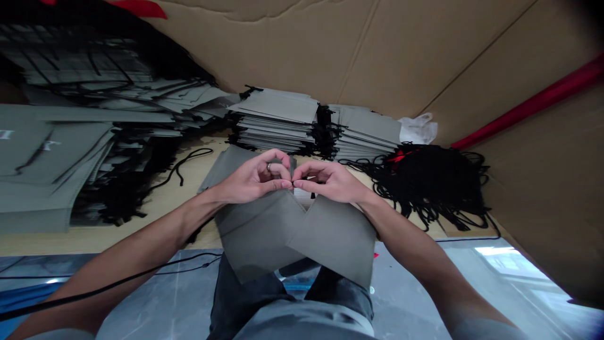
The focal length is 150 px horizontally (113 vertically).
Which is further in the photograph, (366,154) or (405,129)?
(405,129)

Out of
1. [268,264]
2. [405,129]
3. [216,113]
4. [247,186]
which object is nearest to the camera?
[247,186]

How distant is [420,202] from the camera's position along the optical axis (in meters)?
0.385

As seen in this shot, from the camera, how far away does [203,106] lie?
0.395 meters

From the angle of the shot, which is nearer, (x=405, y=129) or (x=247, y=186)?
(x=247, y=186)

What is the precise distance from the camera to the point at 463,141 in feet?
1.352

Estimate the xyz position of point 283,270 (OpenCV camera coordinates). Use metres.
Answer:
(-0.078, 0.608, 0.682)

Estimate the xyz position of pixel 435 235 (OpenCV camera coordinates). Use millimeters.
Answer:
(309, 196, 337)

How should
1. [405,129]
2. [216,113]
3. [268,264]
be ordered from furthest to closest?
[405,129] → [216,113] → [268,264]

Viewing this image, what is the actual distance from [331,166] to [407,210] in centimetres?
28.8

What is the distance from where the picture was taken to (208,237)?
0.896ft

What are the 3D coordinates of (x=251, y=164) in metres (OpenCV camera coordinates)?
(-0.074, -0.013, 0.225)

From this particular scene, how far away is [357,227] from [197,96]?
20.47 inches

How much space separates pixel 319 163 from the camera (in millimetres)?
239

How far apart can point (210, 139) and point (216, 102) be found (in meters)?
0.143

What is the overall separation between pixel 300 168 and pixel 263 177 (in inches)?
2.63

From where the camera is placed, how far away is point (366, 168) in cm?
45.3

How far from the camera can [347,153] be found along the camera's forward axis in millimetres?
438

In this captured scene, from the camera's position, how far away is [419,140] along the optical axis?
0.564 m

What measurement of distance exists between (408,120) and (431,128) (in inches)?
3.52

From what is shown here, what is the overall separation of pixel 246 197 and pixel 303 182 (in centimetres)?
8.9

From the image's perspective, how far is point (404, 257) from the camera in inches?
10.52

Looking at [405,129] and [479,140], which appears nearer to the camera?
[479,140]
